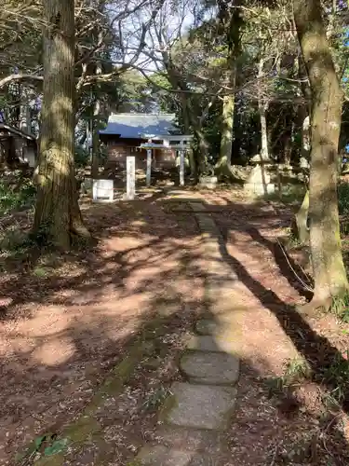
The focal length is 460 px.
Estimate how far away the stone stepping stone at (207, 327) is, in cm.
457.0
